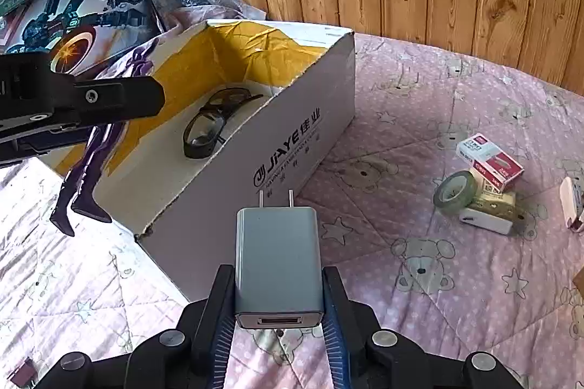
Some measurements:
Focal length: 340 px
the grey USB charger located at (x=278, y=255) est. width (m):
0.030
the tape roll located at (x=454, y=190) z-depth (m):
0.285
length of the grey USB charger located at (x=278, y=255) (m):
0.045
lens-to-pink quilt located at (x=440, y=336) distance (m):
0.218
